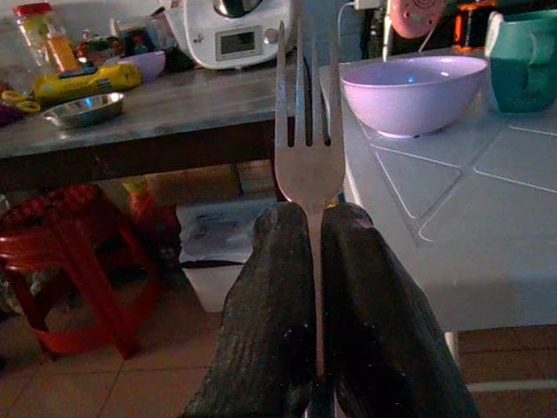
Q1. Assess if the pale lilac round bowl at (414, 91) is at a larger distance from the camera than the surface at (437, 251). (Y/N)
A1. Y

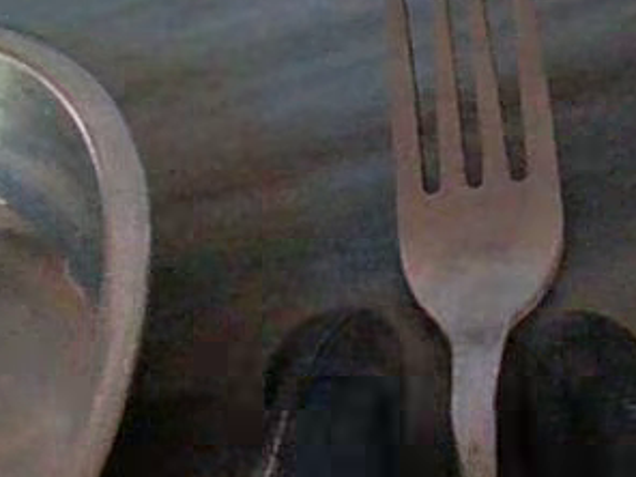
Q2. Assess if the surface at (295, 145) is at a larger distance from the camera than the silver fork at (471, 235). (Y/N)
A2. Y

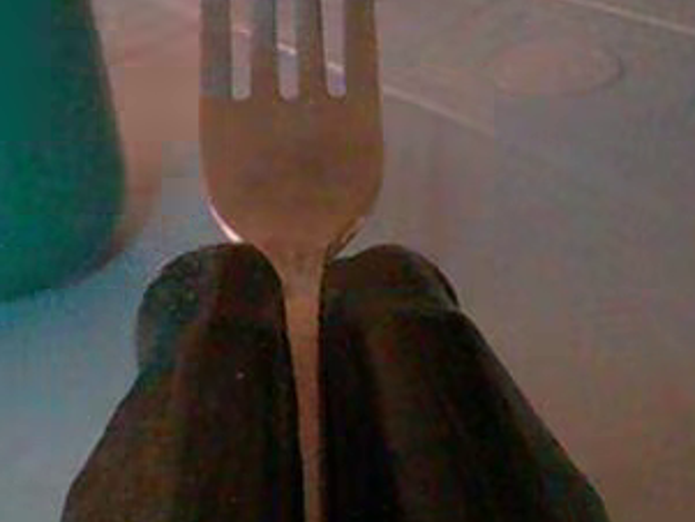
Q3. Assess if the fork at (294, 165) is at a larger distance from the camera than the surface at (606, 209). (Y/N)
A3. N

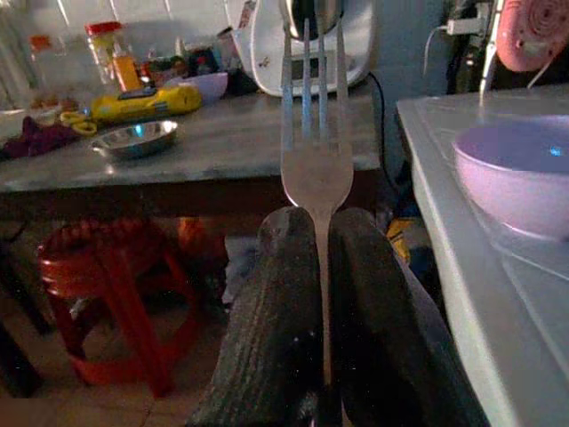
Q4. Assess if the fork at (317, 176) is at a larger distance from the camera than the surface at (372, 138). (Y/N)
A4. N

